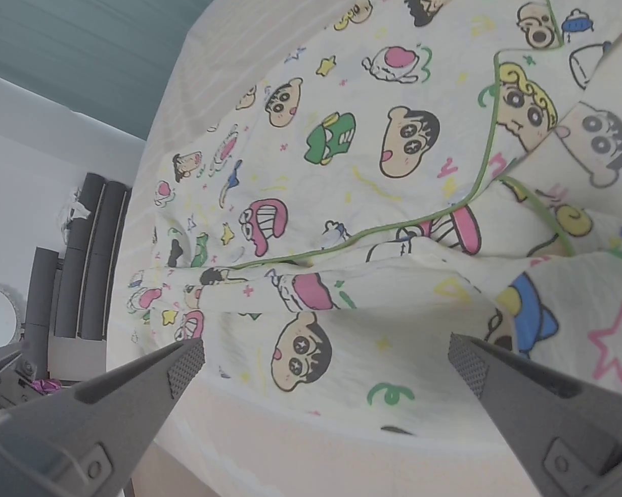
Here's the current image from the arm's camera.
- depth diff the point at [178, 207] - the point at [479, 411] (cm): 23.3
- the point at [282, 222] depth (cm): 18.8
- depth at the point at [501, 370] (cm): 6.0
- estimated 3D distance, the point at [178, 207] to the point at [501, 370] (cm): 36.3
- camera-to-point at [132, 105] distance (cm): 162.6
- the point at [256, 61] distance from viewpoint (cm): 31.2
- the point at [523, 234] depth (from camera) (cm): 9.0
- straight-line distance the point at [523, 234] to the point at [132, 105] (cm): 241.2
